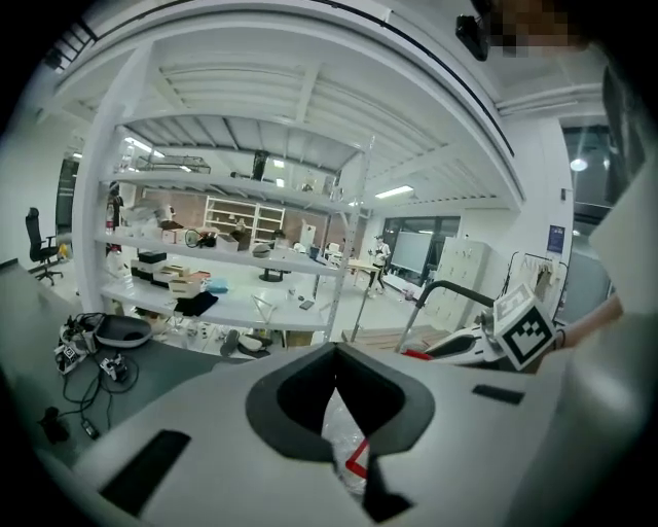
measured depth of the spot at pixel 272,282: 3.27 meters
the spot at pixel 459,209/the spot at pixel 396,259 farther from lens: the spot at pixel 396,259
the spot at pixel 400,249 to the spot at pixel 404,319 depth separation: 2.37 meters
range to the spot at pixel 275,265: 0.88 meters
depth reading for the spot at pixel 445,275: 2.89 meters
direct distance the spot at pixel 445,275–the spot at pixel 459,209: 1.70 meters
